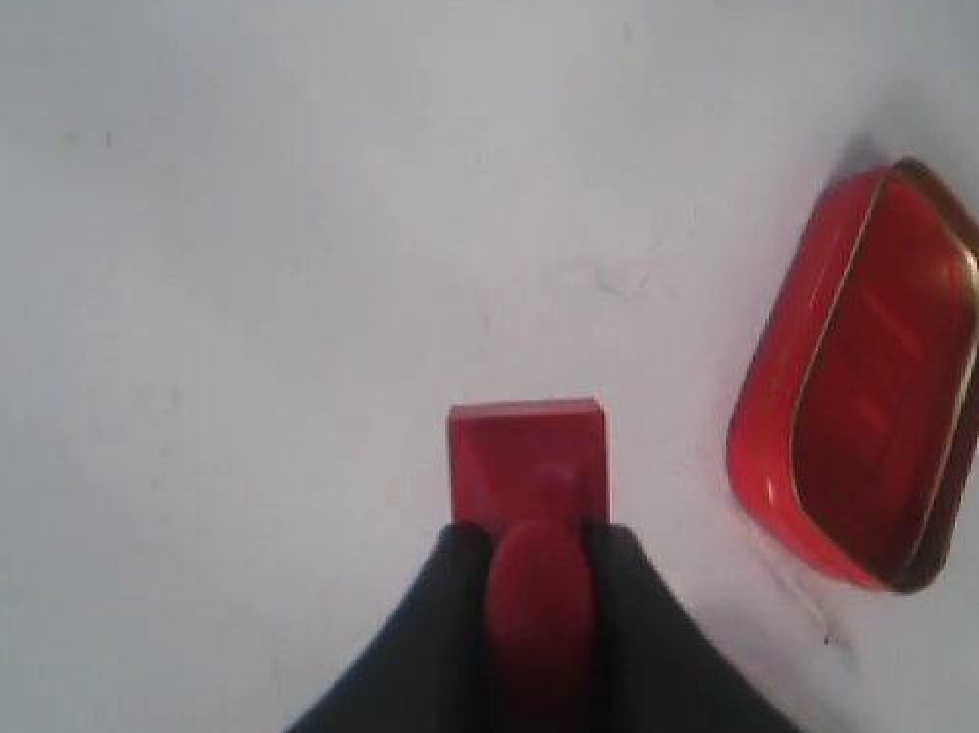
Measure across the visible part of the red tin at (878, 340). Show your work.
Physical span ≈ 13.3 cm
Opposite edges: (816, 567), (927, 168)
Apparent span = √((927 − 816)² + (567 − 168)²) = 414 px
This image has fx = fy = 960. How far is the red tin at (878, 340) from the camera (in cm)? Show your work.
Distance = focal length × physical span / apparent span = 960 × 13.3 / 414 = 30.8 cm
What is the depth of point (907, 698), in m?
0.32
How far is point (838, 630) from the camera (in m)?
0.30
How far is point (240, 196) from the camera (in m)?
0.20
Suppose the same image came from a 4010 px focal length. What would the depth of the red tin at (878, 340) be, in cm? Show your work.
Distance = focal length × physical span / apparent span = 4010 × 13.3 / 414 = 128.8 cm
